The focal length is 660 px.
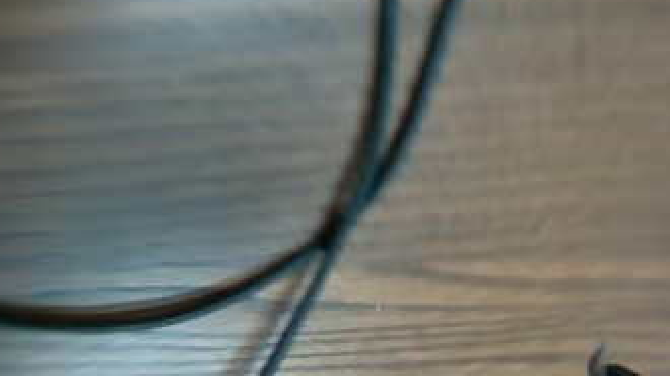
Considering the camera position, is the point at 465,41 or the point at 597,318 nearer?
the point at 465,41

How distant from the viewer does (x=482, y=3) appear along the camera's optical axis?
0.187 meters

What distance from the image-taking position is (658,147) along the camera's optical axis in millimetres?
230

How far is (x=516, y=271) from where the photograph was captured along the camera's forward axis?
0.754 ft

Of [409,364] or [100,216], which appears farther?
[409,364]

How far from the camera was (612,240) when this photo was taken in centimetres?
24.0

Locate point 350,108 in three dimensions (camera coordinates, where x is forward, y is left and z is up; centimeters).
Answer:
(18.5, -0.4, 2.2)

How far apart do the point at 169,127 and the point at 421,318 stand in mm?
107

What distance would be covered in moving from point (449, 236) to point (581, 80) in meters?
0.064

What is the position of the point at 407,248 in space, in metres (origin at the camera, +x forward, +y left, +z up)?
(0.210, -0.022, -0.019)

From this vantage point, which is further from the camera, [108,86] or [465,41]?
[465,41]

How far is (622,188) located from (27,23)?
0.193 meters

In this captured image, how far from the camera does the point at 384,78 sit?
0.186 m

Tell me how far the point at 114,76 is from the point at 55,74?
0.014 metres

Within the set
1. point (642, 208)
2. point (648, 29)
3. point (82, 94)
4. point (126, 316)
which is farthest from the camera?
point (642, 208)

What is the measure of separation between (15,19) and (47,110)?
23 mm

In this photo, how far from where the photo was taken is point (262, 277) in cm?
19.6

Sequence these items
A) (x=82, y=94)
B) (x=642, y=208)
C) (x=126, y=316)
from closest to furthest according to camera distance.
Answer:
(x=82, y=94) → (x=126, y=316) → (x=642, y=208)

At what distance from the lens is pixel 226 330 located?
0.199 metres

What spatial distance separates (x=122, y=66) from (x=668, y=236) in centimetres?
20.1

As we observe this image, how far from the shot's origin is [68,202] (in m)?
0.168

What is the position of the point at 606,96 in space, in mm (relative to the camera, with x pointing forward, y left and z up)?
(214, -86, 29)

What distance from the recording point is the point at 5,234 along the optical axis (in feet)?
0.542
